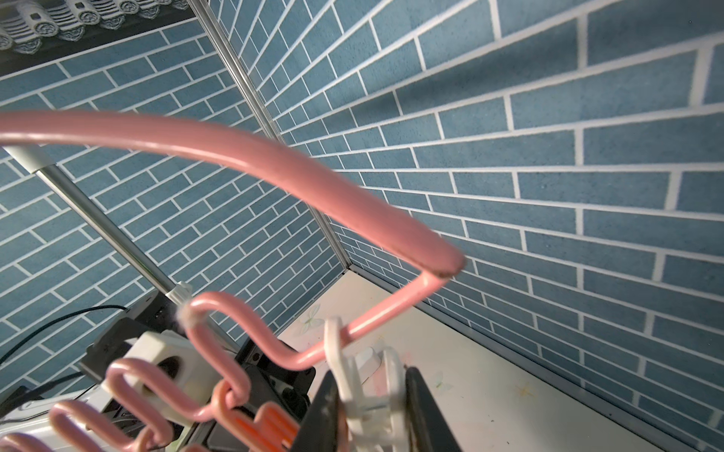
Question: From where the camera stands, is the point at x=249, y=290 or the point at x=624, y=367 closer? Reply in plain English.
Answer: Of the point at x=249, y=290 and the point at x=624, y=367, the camera is closer to the point at x=624, y=367.

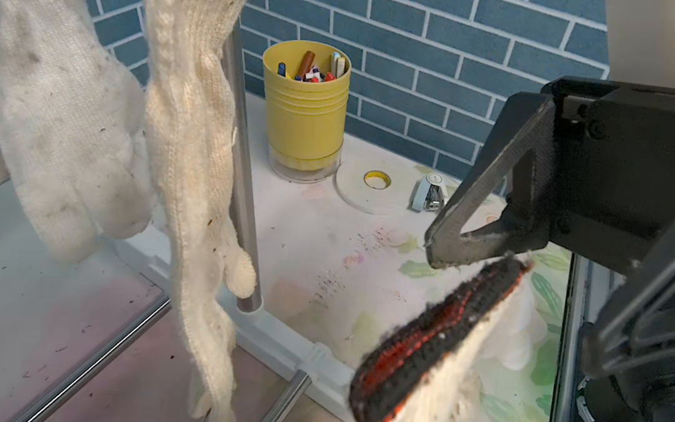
Question: From where the camera stands, is the point at x=118, y=317 or the point at x=200, y=358 closer? Reply in plain English.
Answer: Of the point at x=118, y=317 and the point at x=200, y=358, the camera is closer to the point at x=200, y=358.

